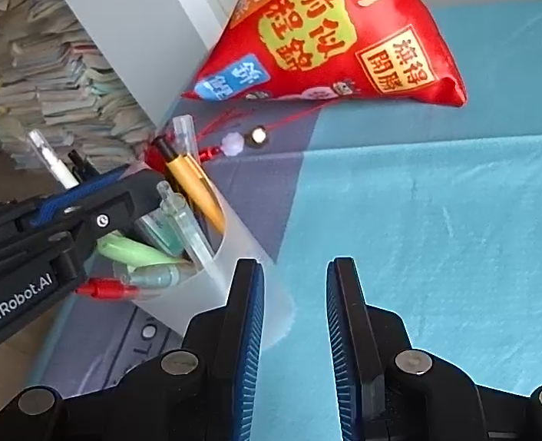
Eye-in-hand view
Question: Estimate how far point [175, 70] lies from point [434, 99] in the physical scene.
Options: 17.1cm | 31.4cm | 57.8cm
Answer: 57.8cm

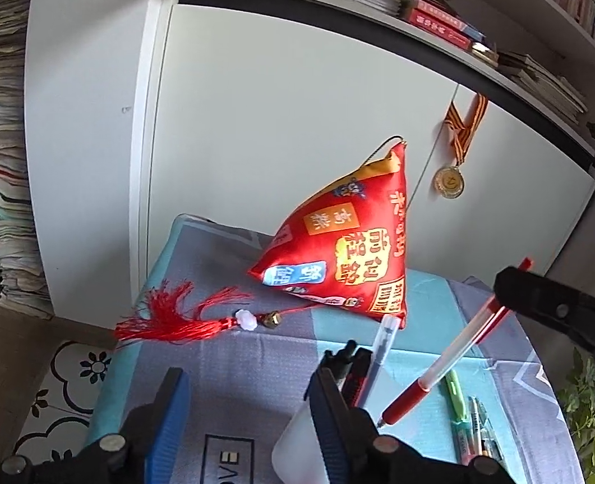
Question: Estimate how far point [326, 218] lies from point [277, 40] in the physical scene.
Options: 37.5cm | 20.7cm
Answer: 37.5cm

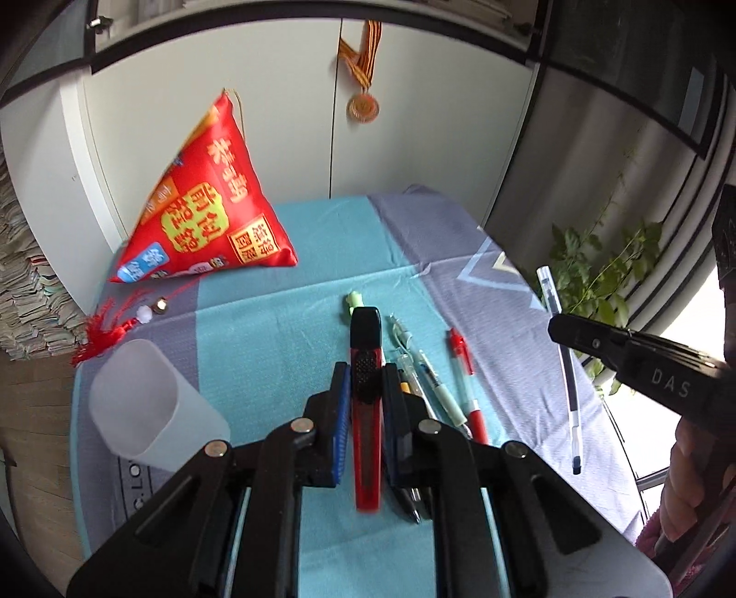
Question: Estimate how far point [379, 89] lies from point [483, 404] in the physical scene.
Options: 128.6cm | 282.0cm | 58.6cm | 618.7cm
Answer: 58.6cm

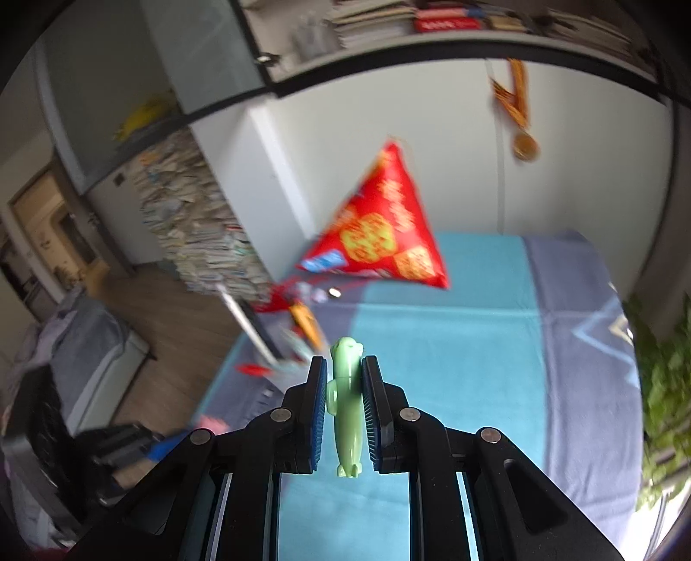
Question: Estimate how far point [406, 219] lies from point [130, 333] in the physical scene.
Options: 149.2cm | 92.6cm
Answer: 149.2cm

